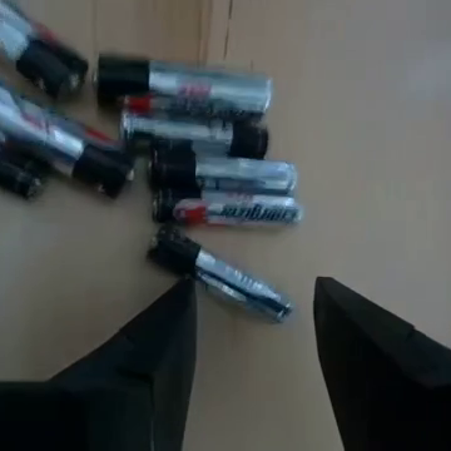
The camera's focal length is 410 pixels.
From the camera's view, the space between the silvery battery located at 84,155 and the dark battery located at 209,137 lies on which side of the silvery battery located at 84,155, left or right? right
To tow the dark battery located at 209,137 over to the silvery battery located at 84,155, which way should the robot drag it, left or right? left
